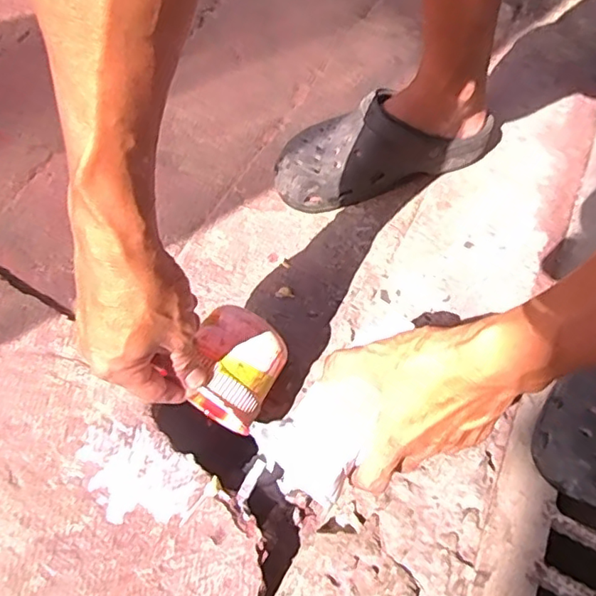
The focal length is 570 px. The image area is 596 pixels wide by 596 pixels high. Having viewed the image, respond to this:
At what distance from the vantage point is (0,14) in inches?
33.38

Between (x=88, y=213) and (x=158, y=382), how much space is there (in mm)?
138

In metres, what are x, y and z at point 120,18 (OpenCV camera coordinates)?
(-0.080, -0.127, 0.257)

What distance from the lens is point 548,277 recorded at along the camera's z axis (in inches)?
24.14

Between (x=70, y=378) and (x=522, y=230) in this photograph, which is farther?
(x=522, y=230)

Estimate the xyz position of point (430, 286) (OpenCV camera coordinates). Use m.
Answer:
(0.140, -0.012, 0.601)

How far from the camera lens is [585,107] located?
0.781 meters

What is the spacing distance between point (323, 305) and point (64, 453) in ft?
0.912

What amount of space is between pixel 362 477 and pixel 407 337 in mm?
109

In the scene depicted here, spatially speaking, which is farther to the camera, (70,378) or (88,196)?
(70,378)

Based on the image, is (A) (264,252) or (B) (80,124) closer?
(B) (80,124)

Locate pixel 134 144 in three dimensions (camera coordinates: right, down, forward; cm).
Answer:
(-8.6, -8.1, 29.9)

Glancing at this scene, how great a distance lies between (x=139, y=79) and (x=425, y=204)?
17.55 inches

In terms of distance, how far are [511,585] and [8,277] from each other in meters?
0.548

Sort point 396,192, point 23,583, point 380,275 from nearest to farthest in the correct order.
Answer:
point 23,583
point 380,275
point 396,192

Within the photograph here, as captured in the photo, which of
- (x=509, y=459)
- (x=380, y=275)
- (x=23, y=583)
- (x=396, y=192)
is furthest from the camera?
(x=396, y=192)

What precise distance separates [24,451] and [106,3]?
0.400m

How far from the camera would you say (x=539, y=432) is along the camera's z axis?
1.615ft

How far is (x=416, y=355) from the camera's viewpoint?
0.367 meters

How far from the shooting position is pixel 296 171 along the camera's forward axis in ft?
2.042

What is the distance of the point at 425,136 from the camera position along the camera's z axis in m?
0.638

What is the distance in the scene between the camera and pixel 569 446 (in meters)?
0.459

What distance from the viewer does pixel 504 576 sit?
447 mm
